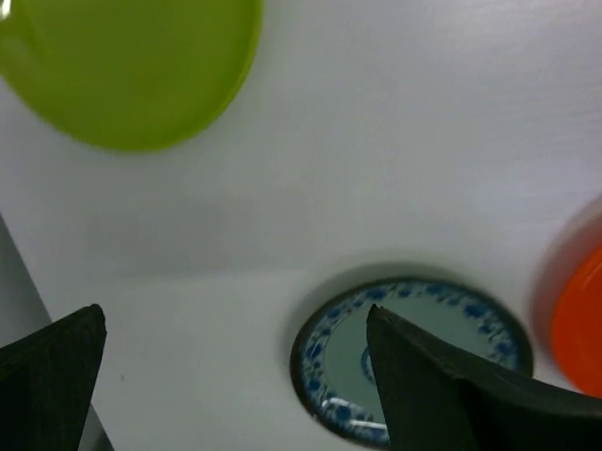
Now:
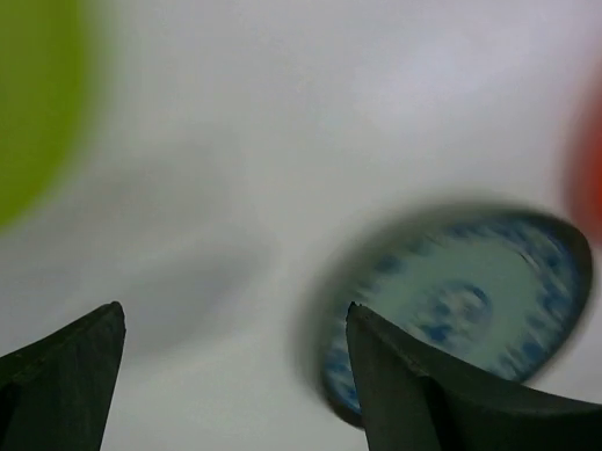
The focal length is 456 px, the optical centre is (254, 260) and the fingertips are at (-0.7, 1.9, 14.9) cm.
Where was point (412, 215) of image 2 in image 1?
[408, 265]
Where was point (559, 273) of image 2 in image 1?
[504, 361]
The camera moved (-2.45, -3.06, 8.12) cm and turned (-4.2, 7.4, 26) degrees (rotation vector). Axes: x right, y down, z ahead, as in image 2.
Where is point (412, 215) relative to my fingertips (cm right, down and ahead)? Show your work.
Same point in image 1: (408, 265)
Lens distortion: small
Without the rotation = (408, 265) rotated by (4.2, -7.4, -26) degrees = (327, 180)
Parallax in x = 327 - 412 = -85 px
Pixels from centre = 327 - 254 = 73 px
Depth = (focal length · move right - pixels from centre · move ahead) / parallax = (456 · (-2.45) - 73 · 8.12) / (-85) = (-1117.2 - 592.76) / (-85) = -1709.96 / (-85) = 20.1 cm
Right of the camera = (x - centre x) · depth / focal length = (412 - 254) · 20.1 / 456 = 7.0 cm
Down from the camera = (y - centre y) · depth / focal length = (215 - 260) · 20.1 / 456 = -2.0 cm
Offset = (right, down, depth) - fingertips = (7.0, -2.0, 20.1) - (-0.7, 1.9, 14.9) = (7.7, -3.9, 5.2) cm
Would the fingertips close on that exact spot? no
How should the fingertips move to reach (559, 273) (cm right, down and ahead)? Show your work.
Same point in image 1: (504, 361)
Lens distortion: small
Without the rotation = (504, 361) rotated by (4.2, -7.4, -26) degrees = (443, 224)
Parallax in x = 443 - 559 = -116 px
Pixels from centre = 443 - 254 = 189 px
Depth = (focal length · move right - pixels from centre · move ahead) / parallax = (456 · (-2.45) - 189 · 8.12) / (-116) = (-1117.2 - 1534.68) / (-116) = -2651.88 / (-116) = 22.9 cm
Right of the camera ≈ 15.5 cm
Down from the camera ≈ 0.6 cm
Offset = (right, down, depth) - fingertips = (15.5, 0.6, 22.9) - (-0.7, 1.9, 14.9) = (16.2, -1.3, 8.0) cm
Would the fingertips close on that exact spot? no
